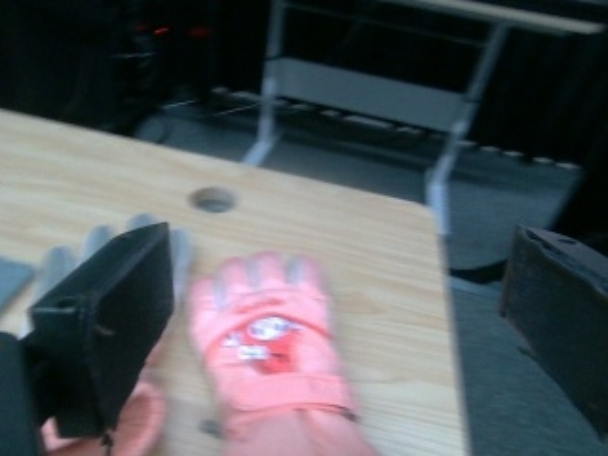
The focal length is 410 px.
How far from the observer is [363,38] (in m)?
1.635

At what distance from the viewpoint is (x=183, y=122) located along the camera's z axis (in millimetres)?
1869

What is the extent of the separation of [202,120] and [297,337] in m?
1.799

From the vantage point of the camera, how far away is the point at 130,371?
7.5 cm

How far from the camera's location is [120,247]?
8.1 centimetres

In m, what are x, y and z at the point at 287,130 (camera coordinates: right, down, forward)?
(-0.077, -0.462, 1.951)

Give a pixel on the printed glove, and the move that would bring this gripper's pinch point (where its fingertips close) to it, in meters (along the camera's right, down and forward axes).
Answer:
[268, 350], offset (-0.029, 0.071, 0.148)

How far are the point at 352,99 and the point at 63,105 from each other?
1.058m

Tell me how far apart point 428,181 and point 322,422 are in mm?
1633

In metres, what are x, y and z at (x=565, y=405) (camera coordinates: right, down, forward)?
(0.634, 0.432, 1.009)

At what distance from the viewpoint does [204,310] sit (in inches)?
11.44

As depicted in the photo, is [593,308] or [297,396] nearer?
[593,308]

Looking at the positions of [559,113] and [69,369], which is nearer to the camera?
[69,369]

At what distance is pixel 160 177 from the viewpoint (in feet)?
1.534

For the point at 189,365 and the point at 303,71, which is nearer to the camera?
the point at 189,365

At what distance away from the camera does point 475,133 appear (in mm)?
2044

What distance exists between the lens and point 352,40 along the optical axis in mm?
1645

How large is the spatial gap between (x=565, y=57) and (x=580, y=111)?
269 mm
